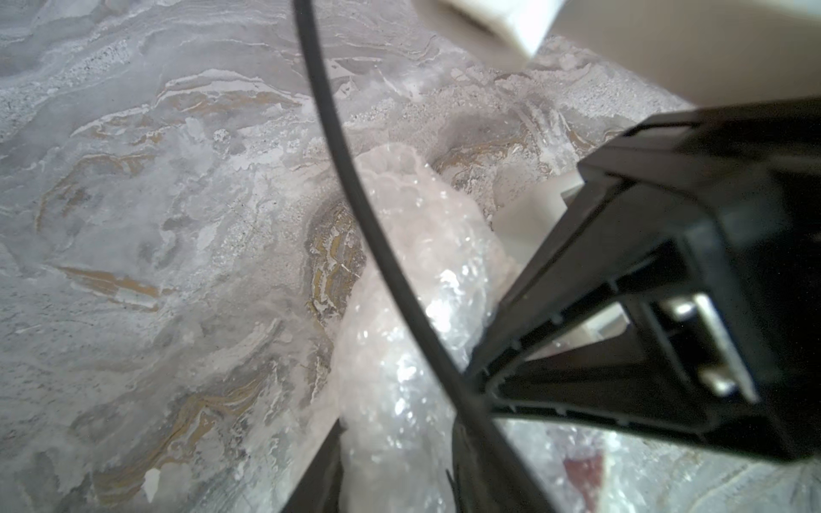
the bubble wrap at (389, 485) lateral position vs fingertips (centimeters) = 0.4 to the left
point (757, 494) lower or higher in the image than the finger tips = lower
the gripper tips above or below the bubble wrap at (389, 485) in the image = above
